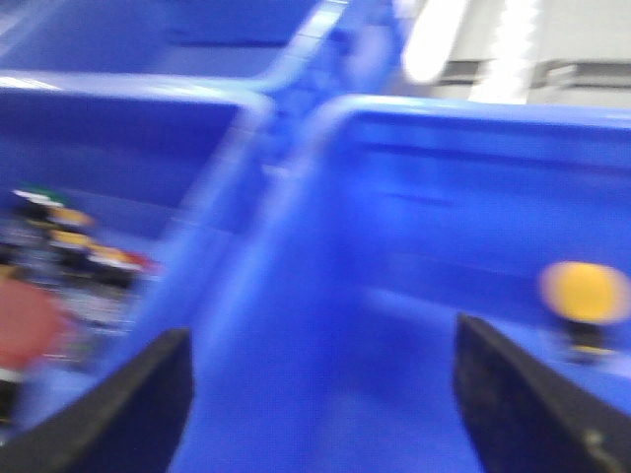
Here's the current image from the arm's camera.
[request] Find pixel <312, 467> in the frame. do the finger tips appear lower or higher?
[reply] Higher
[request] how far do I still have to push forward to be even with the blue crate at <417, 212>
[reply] 23.9 cm
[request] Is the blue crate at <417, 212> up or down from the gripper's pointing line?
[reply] Down
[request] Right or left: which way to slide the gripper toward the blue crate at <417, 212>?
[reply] Right
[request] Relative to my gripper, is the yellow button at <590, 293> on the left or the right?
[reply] Right
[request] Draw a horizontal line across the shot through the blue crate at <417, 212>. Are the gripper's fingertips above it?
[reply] No
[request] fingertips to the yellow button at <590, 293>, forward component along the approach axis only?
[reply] 13.8 cm
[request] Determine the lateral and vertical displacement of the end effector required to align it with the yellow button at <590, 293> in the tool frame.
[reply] 15.0 cm right, then 5.8 cm down
